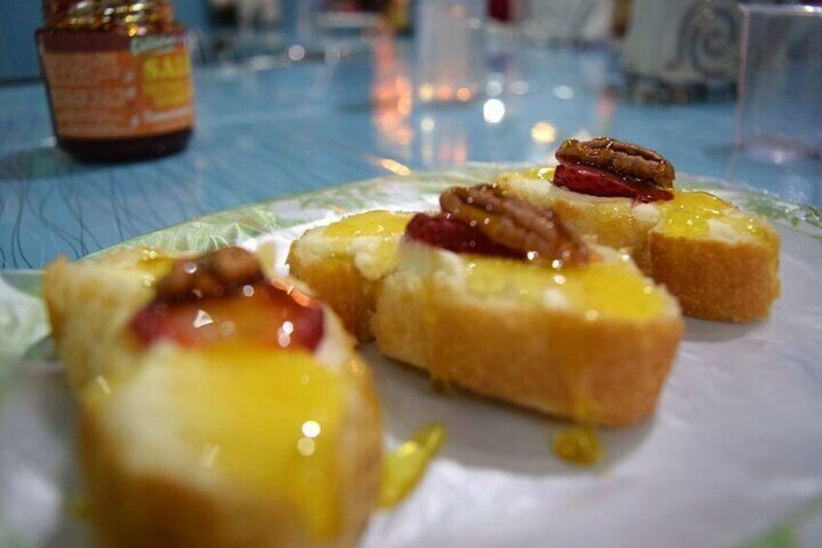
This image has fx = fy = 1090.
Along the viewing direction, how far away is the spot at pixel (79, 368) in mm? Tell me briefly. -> Roughly 196mm.
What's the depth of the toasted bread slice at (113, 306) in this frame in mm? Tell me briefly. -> About 196mm.
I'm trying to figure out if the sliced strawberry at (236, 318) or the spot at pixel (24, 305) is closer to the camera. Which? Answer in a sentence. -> The nearer one is the sliced strawberry at (236, 318).
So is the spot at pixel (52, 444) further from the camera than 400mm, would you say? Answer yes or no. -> no
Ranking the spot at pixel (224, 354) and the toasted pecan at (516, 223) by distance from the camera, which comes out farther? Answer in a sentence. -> That would be the toasted pecan at (516, 223).
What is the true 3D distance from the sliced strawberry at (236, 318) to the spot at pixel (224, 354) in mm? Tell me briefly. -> Somewhere around 9mm.
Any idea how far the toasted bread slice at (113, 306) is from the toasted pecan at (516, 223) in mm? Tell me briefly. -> 78mm or so.
